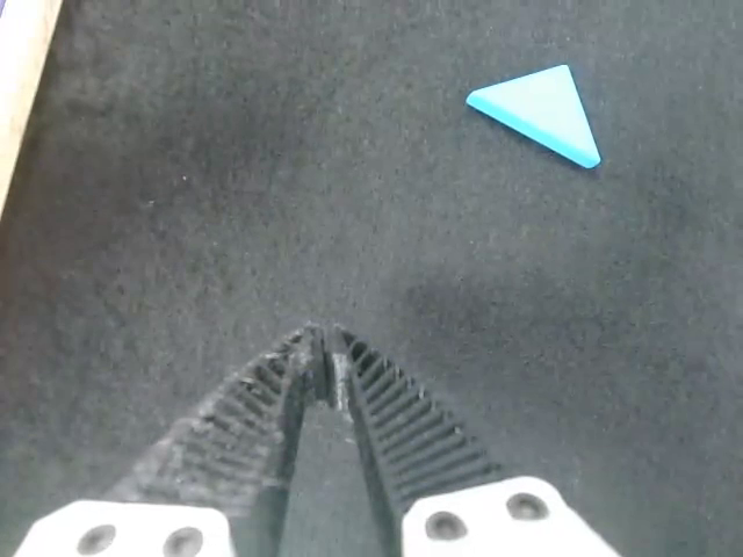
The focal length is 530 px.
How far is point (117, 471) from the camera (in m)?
0.163
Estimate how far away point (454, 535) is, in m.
0.076
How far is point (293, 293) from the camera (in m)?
0.171
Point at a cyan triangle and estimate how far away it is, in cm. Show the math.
Pixel: (541, 109)
Edge pixels: (529, 137), (568, 66)
Apparent size = √((568 − 529)² + (137 − 66)²) = 81 px
Actual size ≈ 2.6 cm
Depth = focal length × actual size ÷ apparent size = 530 × 2.6 ÷ 81 = 17.0 cm
